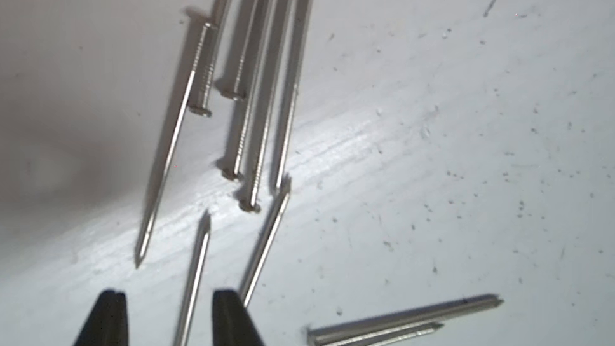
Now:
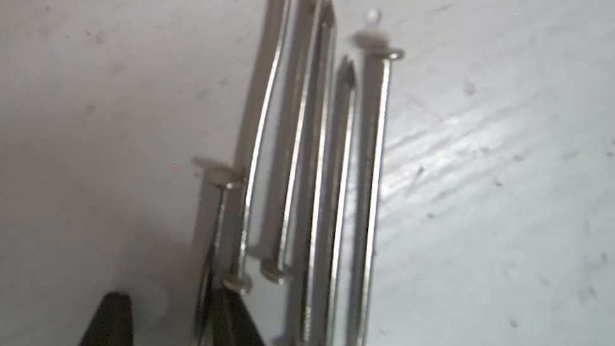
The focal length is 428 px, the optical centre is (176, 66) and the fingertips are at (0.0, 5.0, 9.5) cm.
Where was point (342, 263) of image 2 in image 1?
[276, 97]
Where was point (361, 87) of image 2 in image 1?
out of view
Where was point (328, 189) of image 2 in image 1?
[273, 41]
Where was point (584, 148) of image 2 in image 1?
[430, 32]
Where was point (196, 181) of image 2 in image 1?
[182, 26]
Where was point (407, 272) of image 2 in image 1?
[318, 110]
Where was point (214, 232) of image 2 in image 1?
[192, 64]
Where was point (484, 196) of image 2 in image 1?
[369, 58]
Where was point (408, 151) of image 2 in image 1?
[326, 21]
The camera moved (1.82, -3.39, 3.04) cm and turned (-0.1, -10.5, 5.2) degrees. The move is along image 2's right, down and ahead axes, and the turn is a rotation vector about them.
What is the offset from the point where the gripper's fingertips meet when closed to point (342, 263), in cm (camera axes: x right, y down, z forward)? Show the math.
Same point in image 1: (276, 97)
Lens distortion: small
With the camera's turn undone = (276, 97) rotated by (0.1, 10.5, -5.2) degrees = (366, 85)
Shift in y = 85 - 263 = -178 px
Pixels from centre = 85 - 66 = 19 px
Depth = (focal length * move down - pixels from centre * move ahead) / shift = (428 * (-3.39) - 19 * 3.04) / (-178) = (-1450.92 - 57.76) / (-178) = -1508.68 / (-178) = 8.5 cm
Right of the camera ≈ 3.3 cm
Down from the camera ≈ 3.7 cm
Offset = (right, down, depth) - fingertips = (3.3, 3.7, 8.5) - (0.0, 5.0, 9.5) = (3.3, -1.3, -1.0) cm
Between the fingers? maybe
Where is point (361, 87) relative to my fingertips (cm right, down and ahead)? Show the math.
Same point in image 1: out of view, so can't triangulate
Estimated depth ≈ 8.4 cm
Right of the camera = (x - centre x) * depth / focal length = (361 - 176) * 8.4 / 428 = 3.6 cm
Down from the camera = (y - centre y) * depth / focal length = (87 - 66) * 8.4 / 428 = 0.4 cm
Offset = (right, down, depth) - fingertips = (3.6, 0.4, 8.4) - (0.0, 5.0, 9.5) = (3.6, -4.6, -1.1) cm
Between the fingers? no
